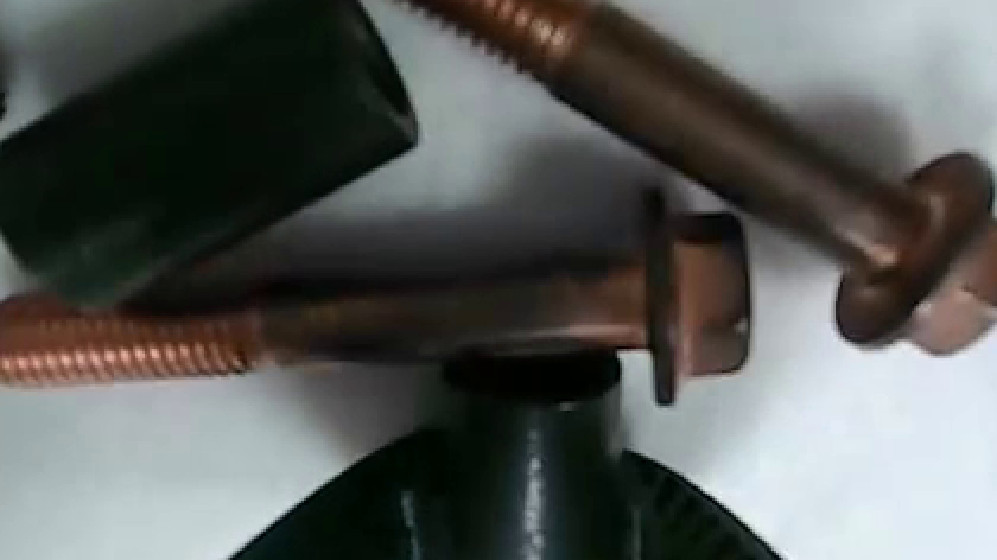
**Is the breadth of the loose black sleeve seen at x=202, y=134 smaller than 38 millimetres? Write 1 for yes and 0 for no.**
1

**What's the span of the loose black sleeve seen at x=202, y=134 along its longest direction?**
3.6 centimetres

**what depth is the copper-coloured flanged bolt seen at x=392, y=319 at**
10.3 centimetres

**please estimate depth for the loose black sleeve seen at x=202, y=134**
8.7 centimetres

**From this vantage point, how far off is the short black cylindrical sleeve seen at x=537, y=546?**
10.4 centimetres

